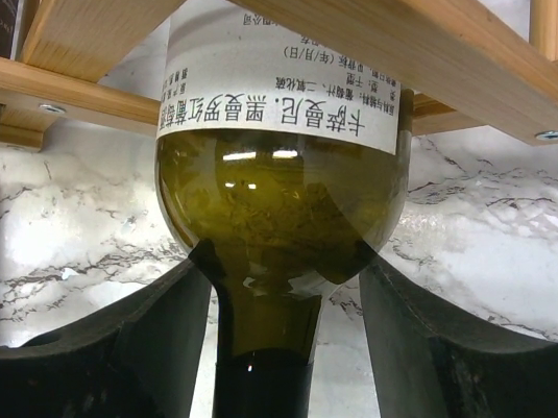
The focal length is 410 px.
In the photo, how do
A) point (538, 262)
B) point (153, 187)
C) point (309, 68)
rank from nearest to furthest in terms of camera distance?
point (309, 68)
point (538, 262)
point (153, 187)

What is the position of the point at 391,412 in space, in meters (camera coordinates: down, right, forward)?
(0.049, 0.027, 0.096)

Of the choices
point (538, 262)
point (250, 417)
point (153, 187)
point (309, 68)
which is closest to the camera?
point (309, 68)

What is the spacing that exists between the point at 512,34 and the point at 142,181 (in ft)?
0.609

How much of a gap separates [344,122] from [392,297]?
0.043 m

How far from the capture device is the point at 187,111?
0.317ft

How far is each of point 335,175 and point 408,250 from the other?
0.386 ft

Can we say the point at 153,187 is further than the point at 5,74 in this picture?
Yes

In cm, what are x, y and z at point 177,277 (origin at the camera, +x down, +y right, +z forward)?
(1.9, -2.8, 11.7)

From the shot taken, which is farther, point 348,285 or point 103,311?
point 348,285

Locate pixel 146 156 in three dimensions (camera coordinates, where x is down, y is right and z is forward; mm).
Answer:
(-28, -70, 219)

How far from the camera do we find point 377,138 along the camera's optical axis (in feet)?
0.308

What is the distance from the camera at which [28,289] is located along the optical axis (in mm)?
222

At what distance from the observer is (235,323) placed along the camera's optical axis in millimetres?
111

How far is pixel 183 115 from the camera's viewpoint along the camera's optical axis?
0.320 ft

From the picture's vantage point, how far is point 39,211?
0.226m

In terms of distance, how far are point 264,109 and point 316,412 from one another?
0.161 meters

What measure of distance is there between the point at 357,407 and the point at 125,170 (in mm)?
167

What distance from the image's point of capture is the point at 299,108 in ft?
0.287

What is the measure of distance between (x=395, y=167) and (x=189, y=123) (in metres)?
0.051

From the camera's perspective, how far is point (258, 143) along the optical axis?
0.292ft

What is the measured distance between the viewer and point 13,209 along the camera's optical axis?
0.228 metres

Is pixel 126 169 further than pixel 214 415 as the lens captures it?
Yes
